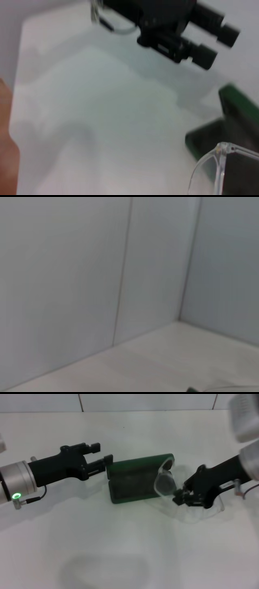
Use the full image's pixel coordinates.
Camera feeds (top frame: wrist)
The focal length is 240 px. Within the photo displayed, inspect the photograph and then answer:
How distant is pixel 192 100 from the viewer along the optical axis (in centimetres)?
38.7

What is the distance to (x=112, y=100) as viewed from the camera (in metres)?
0.411

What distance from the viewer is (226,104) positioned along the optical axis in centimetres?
30.5

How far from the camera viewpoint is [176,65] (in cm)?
44.6

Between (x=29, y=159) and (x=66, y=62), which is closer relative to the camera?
(x=29, y=159)

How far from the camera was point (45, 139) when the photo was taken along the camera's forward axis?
37.7 centimetres

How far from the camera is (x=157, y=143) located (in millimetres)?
344

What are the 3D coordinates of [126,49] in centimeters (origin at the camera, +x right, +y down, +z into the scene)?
(-1.2, -10.0, 49.9)

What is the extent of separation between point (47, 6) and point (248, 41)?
0.493 metres

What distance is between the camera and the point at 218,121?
0.342 metres

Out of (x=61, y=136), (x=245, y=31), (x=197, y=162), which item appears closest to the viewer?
(x=197, y=162)

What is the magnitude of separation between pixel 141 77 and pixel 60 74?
0.161 m

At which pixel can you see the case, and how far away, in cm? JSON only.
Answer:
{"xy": [237, 108], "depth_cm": 28.5}

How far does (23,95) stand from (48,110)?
0.071m

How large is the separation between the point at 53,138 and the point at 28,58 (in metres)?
0.232

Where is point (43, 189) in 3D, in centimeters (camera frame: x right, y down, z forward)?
(-11.5, 11.8, 32.2)

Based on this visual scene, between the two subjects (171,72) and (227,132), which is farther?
(171,72)

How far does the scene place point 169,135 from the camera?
0.350 meters
